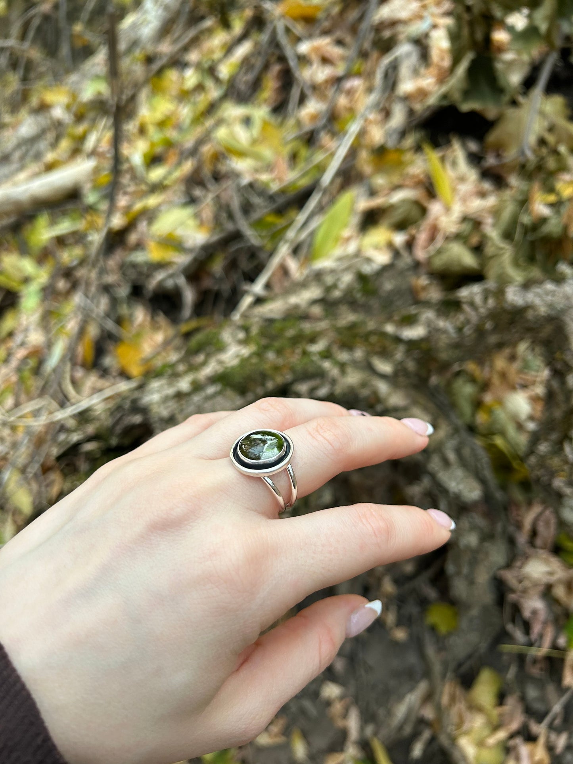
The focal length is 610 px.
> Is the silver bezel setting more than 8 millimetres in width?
yes
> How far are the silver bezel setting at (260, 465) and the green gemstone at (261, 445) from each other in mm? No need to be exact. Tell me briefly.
Around 8 millimetres, point to point.
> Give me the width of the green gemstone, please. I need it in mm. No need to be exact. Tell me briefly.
9 millimetres
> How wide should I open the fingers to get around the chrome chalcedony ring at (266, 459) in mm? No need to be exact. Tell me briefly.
17 millimetres or so.
